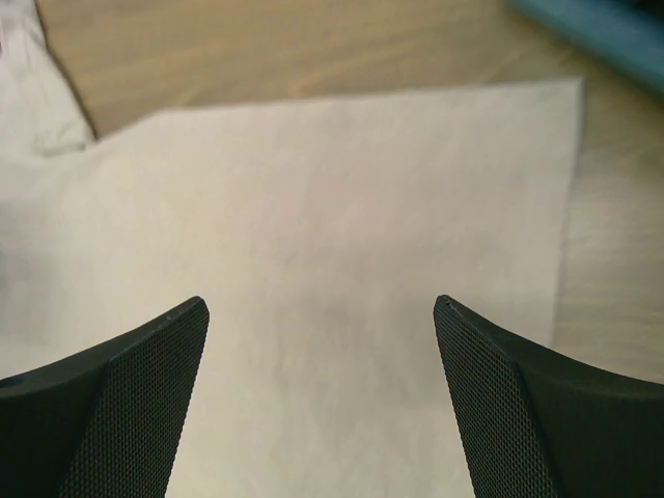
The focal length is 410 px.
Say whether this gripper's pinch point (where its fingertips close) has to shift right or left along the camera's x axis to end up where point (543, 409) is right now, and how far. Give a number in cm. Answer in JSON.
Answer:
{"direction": "right", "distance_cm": 4.3}

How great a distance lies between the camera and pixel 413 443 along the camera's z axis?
277 mm

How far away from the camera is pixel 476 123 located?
0.26m

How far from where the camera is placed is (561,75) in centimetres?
24.6

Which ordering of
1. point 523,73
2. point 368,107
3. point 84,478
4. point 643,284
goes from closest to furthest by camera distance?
1. point 84,478
2. point 643,284
3. point 523,73
4. point 368,107

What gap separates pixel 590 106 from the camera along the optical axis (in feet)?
0.79

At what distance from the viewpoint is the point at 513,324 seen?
0.838ft

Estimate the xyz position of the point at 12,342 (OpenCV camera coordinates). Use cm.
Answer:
(-33.7, 9.6, 42.1)

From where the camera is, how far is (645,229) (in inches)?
9.09

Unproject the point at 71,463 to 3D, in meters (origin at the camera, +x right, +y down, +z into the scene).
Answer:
(-0.048, 0.039, 0.074)

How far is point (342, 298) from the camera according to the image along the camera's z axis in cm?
29.5

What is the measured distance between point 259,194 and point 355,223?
82 millimetres

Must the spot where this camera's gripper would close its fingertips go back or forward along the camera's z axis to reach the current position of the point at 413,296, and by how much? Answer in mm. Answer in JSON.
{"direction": "forward", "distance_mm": 129}

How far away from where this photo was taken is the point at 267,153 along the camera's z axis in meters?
0.32

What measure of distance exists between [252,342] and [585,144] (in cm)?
26.7

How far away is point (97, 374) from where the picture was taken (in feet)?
0.27

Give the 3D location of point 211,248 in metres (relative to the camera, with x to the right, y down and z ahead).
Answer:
(-0.102, -0.002, 0.335)

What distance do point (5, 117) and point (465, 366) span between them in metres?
0.52

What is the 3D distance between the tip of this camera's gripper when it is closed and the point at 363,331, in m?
0.15

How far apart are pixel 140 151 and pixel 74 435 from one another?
33.6 cm

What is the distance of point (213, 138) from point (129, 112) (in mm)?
98

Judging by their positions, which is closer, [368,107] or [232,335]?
[368,107]

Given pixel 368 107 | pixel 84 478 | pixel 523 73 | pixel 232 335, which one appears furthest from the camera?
pixel 232 335

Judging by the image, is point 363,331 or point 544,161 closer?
point 544,161

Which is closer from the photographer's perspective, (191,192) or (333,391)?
(333,391)

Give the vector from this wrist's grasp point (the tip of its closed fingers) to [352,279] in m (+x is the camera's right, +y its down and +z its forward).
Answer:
(0.018, 0.001, 0.144)

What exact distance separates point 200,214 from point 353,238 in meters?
0.14
